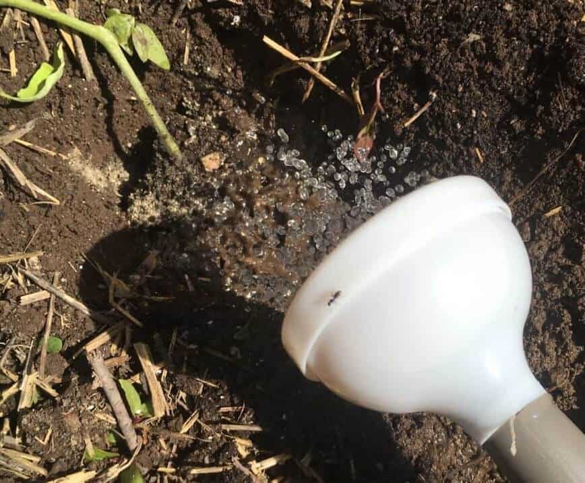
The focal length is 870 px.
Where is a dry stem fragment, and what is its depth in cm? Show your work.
Location: (114, 401)
Edges: (94, 355), (135, 448)
Size in the image = √((135 - 94)² + (448 - 355)²) = 102 px
Actual size ≈ 3.1 cm
Distance from the camera = focal length · actual size / size in the image = 870 · 3.1 / 102 = 26.4 cm
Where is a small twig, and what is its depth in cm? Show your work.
Location: (48, 330)
Edges: (41, 380), (56, 272)
Size in the image = √((56 - 41)² + (380 - 272)²) = 109 px
Actual size ≈ 3.4 cm
Distance from the camera = focal length · actual size / size in the image = 870 · 3.4 / 109 = 27.1 cm
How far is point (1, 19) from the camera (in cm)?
26.4
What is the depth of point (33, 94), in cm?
26.5
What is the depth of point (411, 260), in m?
0.19
